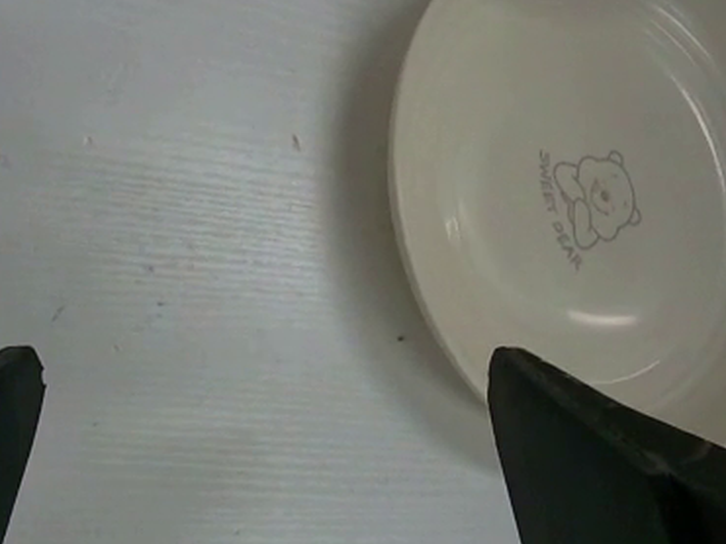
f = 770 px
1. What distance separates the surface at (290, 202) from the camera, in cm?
24.2 cm
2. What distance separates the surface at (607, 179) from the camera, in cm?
29.9 cm
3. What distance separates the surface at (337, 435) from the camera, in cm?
24.0 cm
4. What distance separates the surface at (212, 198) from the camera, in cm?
23.1 cm
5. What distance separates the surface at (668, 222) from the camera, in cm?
31.0 cm
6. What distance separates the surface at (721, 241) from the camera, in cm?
32.2 cm
